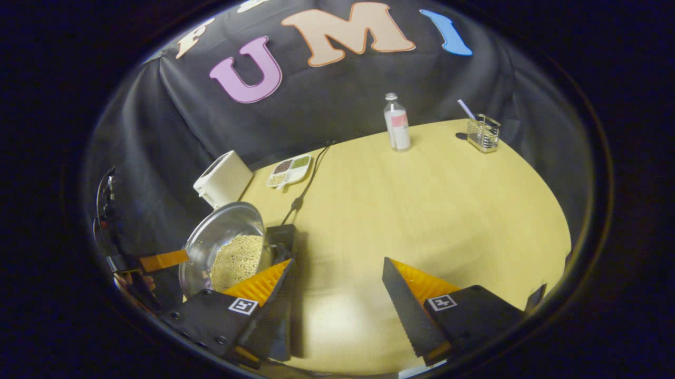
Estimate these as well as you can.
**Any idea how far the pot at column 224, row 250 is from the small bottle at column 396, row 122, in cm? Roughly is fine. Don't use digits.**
Fifty-six centimetres

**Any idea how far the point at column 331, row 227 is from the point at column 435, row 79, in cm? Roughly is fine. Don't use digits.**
Seventy centimetres

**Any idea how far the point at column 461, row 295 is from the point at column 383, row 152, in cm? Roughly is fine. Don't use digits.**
Forty-eight centimetres

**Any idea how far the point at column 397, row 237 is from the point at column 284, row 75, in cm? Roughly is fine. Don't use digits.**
Sixty-eight centimetres

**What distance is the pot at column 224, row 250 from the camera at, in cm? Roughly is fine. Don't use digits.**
Thirty-one centimetres

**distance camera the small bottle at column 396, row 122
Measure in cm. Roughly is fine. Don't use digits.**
Thirty-nine centimetres

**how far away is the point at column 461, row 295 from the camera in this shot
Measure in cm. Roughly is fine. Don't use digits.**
Six centimetres

